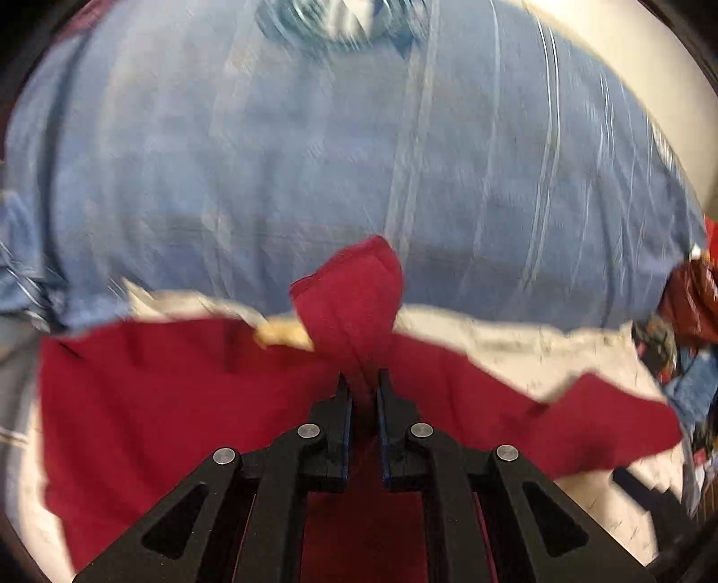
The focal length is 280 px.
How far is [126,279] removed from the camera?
0.785ft

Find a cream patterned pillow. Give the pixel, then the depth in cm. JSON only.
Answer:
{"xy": [529, 353], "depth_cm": 28.6}

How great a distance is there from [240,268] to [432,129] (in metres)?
0.24

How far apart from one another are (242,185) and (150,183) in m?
0.11

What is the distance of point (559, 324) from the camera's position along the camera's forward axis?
348mm

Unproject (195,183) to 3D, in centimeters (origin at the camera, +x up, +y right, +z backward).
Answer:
(11.7, -16.1, -21.0)

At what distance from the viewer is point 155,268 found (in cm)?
23.3

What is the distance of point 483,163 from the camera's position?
0.789 ft

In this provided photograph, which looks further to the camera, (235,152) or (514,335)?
(514,335)

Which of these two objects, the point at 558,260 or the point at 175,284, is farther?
the point at 558,260

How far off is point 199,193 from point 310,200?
0.368 feet

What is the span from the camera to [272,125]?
20.4cm

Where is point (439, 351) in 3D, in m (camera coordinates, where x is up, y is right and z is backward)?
(-0.043, 0.072, -0.252)

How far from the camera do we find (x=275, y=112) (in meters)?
0.20

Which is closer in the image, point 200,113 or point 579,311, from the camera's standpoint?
point 200,113

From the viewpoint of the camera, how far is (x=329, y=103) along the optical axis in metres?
0.20

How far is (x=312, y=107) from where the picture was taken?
203 millimetres

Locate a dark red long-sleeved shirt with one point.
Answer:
(170,394)

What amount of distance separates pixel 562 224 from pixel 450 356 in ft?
0.75
